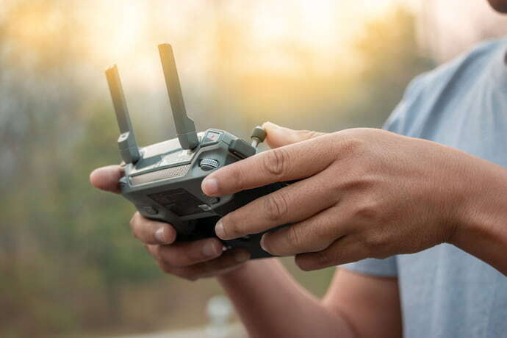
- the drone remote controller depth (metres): 0.508
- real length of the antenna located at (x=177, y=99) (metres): 0.073
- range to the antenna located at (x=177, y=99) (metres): 0.514
